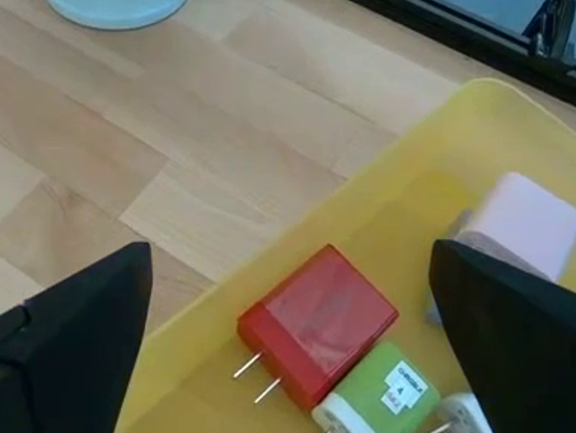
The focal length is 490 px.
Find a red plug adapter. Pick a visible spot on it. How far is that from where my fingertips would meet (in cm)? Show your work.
Where the fingertips would meet: at (301, 265), depth ≈ 10.9 cm
Red plug adapter: at (309, 330), depth ≈ 20.3 cm
Ahead = object depth − fingertip depth = 20.3 − 10.9 = 9.4 cm
Right of the fingertips ≈ 1.2 cm
Down from the fingertips ≈ 4.3 cm
Straight-line distance = √(ahead² + right² + down²) = √(9.4² + 1.2² + 4.3²) = 10.4 cm
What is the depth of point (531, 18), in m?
0.382
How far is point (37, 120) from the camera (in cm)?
28.2
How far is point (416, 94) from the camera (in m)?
0.324
